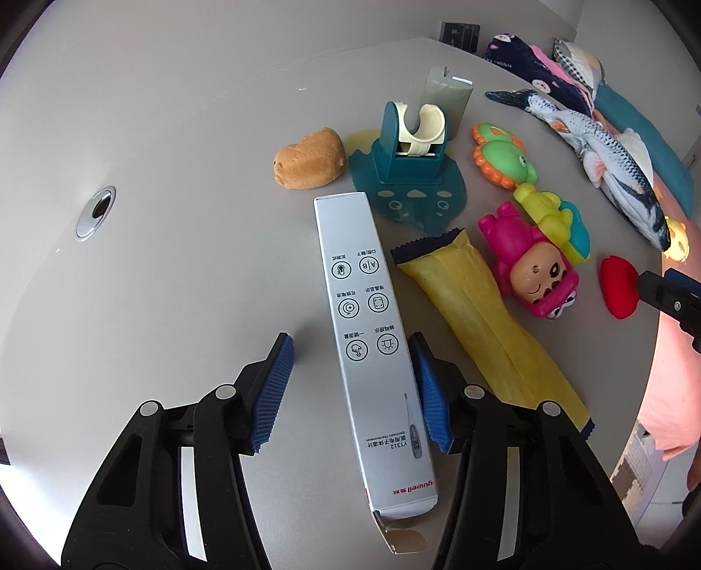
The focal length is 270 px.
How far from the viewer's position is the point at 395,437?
0.279 feet

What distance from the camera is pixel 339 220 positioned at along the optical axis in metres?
0.12

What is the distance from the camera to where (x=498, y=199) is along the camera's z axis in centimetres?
16.3

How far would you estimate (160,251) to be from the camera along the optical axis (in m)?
0.15

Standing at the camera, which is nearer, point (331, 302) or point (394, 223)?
point (331, 302)

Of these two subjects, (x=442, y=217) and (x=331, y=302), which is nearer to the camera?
(x=331, y=302)

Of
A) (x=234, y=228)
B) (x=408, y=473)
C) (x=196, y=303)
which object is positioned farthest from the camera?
(x=234, y=228)

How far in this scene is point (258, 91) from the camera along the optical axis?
0.23 metres

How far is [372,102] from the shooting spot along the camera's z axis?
0.694 ft

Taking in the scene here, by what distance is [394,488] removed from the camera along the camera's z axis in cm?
7.6

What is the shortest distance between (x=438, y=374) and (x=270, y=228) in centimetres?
11.9

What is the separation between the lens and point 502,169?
147 mm

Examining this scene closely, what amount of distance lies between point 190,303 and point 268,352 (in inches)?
2.20

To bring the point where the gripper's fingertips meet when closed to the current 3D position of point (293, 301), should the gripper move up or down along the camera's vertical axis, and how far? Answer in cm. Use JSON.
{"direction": "up", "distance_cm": 2.4}

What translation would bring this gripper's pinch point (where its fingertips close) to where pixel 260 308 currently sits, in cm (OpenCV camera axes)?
(-4.6, -2.0, 0.1)

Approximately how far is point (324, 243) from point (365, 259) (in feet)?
0.06

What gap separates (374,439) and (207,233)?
147mm

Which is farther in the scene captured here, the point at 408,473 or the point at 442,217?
the point at 442,217

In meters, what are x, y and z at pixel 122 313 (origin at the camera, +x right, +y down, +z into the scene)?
(-0.149, 0.022, 0.128)

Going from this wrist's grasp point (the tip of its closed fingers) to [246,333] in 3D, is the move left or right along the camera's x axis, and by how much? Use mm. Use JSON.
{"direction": "left", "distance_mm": 53}

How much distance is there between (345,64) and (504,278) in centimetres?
30.9

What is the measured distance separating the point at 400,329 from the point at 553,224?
3.79 inches

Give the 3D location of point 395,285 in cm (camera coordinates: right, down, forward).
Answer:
(2.2, 0.3, 13.6)

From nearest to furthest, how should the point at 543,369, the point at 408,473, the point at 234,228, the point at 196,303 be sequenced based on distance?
the point at 408,473 < the point at 543,369 < the point at 196,303 < the point at 234,228

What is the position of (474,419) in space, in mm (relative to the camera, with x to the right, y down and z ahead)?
(36, 42, 66)

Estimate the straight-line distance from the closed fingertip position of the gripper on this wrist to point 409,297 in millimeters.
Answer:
39

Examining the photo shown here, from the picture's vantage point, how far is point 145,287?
0.14m
